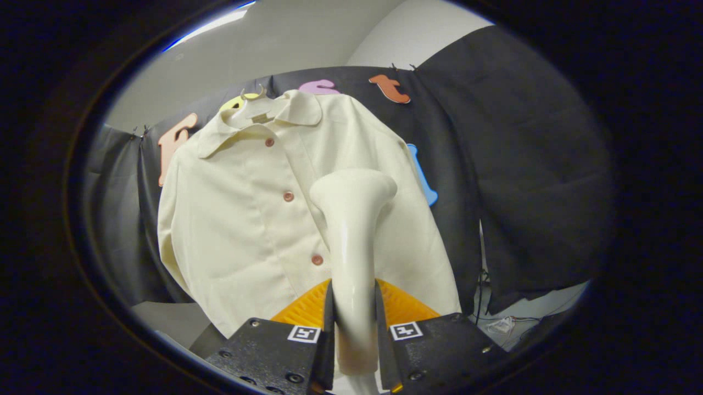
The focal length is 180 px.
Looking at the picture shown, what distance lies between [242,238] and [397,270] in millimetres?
219

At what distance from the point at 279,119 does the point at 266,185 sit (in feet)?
0.430

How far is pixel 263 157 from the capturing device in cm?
23.3

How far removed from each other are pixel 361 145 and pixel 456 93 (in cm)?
97.5

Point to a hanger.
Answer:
(254, 106)

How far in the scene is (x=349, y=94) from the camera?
734mm

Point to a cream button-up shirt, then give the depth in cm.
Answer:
[247, 203], 21.2 cm

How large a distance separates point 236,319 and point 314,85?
1027mm

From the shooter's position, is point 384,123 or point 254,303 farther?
point 384,123

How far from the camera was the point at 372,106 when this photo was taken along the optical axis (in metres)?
0.749

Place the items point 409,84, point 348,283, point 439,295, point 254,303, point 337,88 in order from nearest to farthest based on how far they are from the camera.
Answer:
point 348,283 → point 254,303 → point 439,295 → point 337,88 → point 409,84

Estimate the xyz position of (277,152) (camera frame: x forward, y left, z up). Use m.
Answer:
(0.240, 0.117, 0.090)

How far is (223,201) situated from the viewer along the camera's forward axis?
0.665 ft

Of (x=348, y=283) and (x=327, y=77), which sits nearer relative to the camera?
(x=348, y=283)

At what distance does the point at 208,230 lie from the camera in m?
0.186

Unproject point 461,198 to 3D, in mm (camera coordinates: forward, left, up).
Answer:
(689, -463, 29)

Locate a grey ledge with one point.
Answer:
(165, 321)

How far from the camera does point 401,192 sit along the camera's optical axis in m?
0.264

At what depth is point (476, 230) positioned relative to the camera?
725mm

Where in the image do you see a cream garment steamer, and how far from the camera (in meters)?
[352, 241], 0.132 meters

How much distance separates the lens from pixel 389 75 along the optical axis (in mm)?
846
